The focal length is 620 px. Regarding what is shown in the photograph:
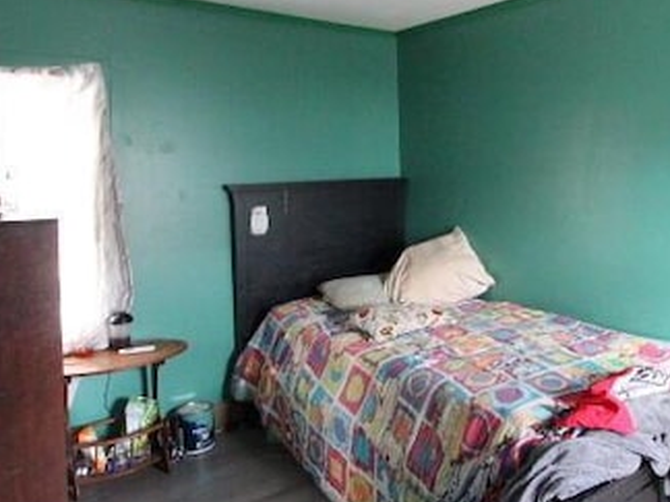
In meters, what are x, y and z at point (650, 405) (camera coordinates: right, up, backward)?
(1.03, -0.51, -1.90)

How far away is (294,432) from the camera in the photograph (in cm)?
319

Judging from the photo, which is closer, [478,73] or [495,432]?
[495,432]

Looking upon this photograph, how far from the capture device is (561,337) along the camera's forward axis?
2702 millimetres

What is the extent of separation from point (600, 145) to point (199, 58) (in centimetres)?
219

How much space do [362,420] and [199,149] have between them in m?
1.77

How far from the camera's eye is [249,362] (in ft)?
11.9

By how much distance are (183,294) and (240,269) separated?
32 centimetres

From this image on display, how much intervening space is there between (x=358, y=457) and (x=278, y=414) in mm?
810

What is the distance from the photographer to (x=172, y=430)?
11.7 ft

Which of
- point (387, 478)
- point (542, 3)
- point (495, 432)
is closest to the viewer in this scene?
point (495, 432)

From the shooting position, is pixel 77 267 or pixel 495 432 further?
pixel 77 267

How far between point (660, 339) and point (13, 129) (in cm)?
307

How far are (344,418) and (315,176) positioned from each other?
5.50ft

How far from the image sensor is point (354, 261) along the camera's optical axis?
160 inches

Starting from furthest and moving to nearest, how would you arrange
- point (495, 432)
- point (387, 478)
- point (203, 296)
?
point (203, 296) → point (387, 478) → point (495, 432)

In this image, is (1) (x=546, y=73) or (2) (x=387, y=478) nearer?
(2) (x=387, y=478)

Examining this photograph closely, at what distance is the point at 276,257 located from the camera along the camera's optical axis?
3.79 m

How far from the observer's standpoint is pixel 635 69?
2628 mm

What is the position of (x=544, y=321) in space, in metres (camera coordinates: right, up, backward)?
(1.05, -0.35, -2.98)

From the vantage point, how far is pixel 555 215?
3.11 metres

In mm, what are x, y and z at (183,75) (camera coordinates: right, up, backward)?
(-778, 947, -3484)

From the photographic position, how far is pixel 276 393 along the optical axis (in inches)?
133
